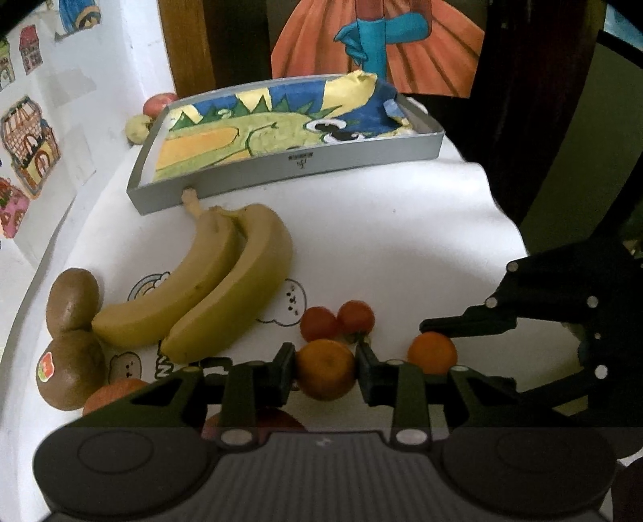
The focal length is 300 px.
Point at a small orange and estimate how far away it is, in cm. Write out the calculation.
Location: (324, 363)
Edges: (325, 339), (325, 400)
Span in the image = 400 − 339 = 61 px
Physical span ≈ 3.2 cm
Distance from the camera = focal length × physical span / span in the image = 300 × 3.2 / 61 = 15.7 cm
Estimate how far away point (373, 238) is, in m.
0.251
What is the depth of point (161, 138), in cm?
35.5
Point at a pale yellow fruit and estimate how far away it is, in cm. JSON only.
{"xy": [220, 319], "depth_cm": 17.9}
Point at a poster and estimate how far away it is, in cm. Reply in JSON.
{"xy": [425, 46], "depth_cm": 58.3}
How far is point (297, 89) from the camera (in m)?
0.421
